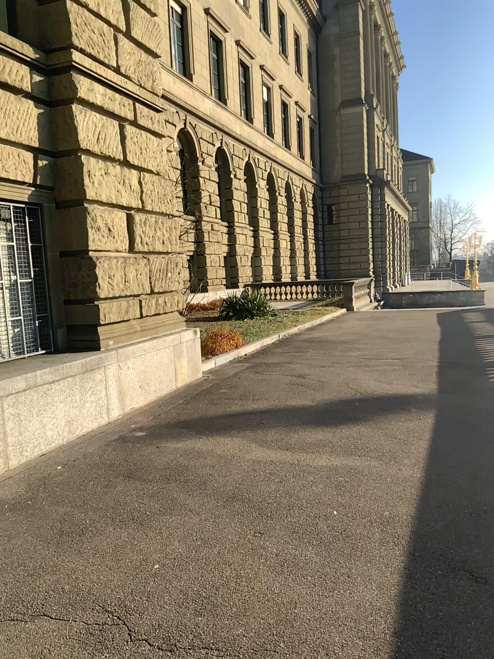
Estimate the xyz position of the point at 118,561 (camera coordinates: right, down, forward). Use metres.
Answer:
(-0.67, 1.25, 2.88)

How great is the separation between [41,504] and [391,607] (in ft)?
7.43

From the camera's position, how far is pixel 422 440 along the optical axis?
184 inches

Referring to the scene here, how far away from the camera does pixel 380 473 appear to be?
3.99m

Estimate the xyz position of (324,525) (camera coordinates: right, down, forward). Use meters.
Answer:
(0.46, 1.20, 3.25)

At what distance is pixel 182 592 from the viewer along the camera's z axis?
103 inches

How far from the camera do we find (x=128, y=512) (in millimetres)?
3428

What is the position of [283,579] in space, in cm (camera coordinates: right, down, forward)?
(18, 127, 270)

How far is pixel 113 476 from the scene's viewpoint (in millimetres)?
4004

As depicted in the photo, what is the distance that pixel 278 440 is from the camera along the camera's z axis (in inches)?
185

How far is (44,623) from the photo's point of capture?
2.40 m

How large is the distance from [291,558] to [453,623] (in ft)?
2.75

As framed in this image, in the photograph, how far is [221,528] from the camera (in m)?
3.23

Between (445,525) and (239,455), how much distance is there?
168cm

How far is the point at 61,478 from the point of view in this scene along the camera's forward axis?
13.0ft
